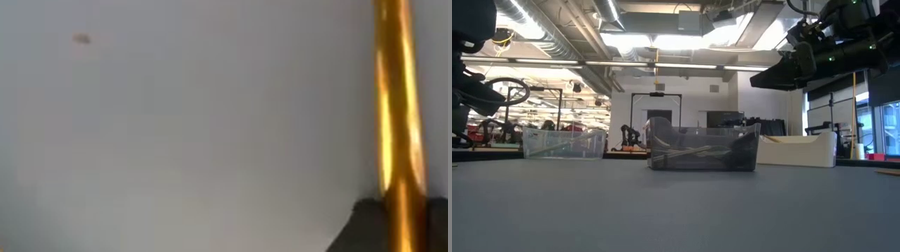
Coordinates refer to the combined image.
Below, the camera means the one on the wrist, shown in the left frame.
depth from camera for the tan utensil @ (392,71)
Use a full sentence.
From the viewpoint of this photo, the tan utensil @ (392,71) is 8.5 cm away.
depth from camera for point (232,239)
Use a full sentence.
From the viewpoint of this photo, point (232,239) is 11.4 cm away.
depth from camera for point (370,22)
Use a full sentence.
From the viewpoint of this photo, point (370,22) is 8.5 cm away.
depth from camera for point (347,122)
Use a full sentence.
From the viewpoint of this photo, point (347,122) is 9.5 cm away.
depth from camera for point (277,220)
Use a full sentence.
From the viewpoint of this photo, point (277,220) is 10.9 cm away.
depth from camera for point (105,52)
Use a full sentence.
From the viewpoint of this photo, point (105,52) is 10.0 cm away.
